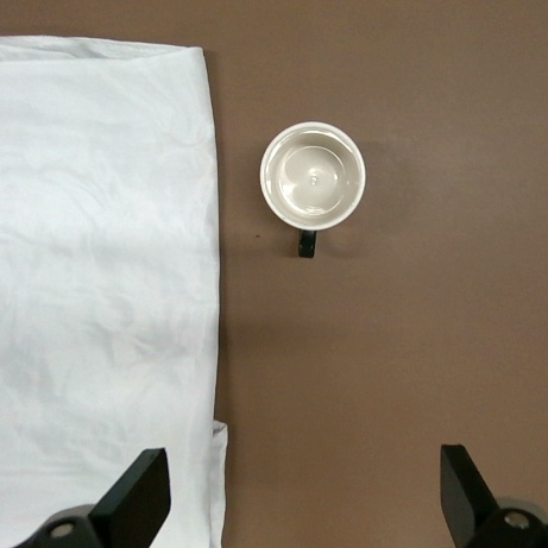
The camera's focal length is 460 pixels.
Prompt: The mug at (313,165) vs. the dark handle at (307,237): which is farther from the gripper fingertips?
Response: the mug

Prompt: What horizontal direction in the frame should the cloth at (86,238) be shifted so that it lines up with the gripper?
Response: right

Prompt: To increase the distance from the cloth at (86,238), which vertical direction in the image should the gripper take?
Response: down

